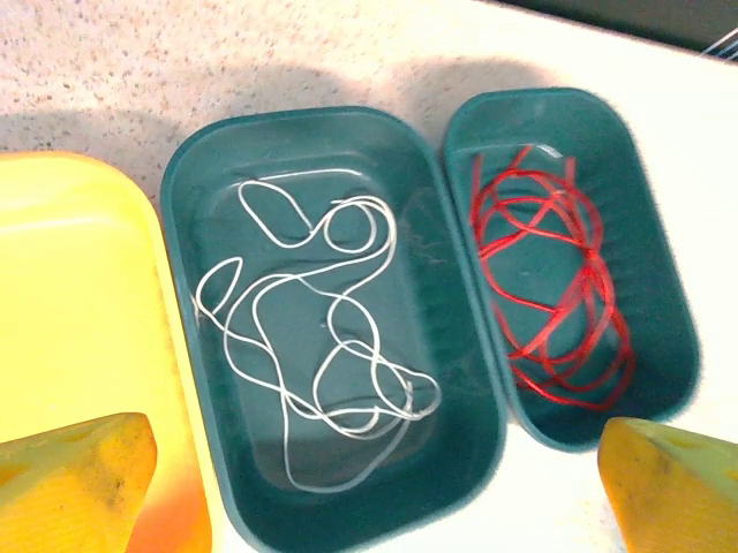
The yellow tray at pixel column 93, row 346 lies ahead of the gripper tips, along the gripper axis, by 6 inches.
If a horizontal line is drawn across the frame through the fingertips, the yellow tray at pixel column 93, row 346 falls above it.
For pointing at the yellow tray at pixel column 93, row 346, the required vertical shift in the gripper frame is down.
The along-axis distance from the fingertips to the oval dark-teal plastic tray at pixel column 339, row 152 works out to 10 inches.
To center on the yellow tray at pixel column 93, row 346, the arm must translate left.
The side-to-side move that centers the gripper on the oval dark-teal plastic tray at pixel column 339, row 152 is 1 inch to the left.
